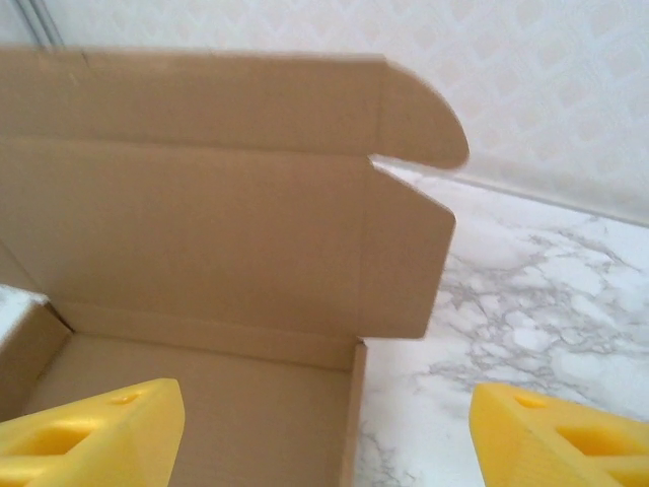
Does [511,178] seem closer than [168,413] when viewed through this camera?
No

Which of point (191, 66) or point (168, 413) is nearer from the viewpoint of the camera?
point (168, 413)

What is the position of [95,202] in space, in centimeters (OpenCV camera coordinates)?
(-14.0, -2.7, 24.3)

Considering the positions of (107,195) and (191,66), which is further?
(107,195)

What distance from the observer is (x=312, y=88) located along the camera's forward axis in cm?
16.8

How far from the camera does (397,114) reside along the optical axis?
6.69 inches

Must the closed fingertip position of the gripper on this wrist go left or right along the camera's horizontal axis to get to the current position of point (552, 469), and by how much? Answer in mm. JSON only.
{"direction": "right", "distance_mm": 35}

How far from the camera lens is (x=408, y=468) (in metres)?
0.29

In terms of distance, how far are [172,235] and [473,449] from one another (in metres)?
0.26

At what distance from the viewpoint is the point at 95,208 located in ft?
0.81

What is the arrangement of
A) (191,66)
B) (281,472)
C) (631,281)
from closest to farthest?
(191,66) < (281,472) < (631,281)

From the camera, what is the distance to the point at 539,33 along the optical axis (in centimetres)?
38.6

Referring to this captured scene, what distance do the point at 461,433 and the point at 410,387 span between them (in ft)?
0.17

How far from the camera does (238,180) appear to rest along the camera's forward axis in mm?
212

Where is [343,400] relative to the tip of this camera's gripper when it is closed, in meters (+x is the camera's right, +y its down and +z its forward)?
(0.015, 0.088, 0.229)

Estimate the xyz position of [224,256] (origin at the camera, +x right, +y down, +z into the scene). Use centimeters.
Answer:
(-6.4, 0.6, 25.8)

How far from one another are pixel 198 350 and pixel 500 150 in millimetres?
413

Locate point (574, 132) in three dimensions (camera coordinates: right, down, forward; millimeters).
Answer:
(276, -126, 436)

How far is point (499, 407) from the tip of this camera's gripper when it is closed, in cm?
3.7

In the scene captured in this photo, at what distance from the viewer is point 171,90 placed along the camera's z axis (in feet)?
0.59

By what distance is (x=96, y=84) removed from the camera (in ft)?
0.60

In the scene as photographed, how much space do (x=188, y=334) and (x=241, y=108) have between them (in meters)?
0.23

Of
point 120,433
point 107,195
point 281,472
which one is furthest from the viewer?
point 281,472

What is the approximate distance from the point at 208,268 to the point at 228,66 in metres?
0.14

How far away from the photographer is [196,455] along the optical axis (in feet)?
0.98

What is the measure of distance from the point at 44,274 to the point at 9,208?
7.0cm

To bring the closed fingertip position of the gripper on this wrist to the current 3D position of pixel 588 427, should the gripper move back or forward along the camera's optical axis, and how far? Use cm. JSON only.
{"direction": "back", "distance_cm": 2.4}
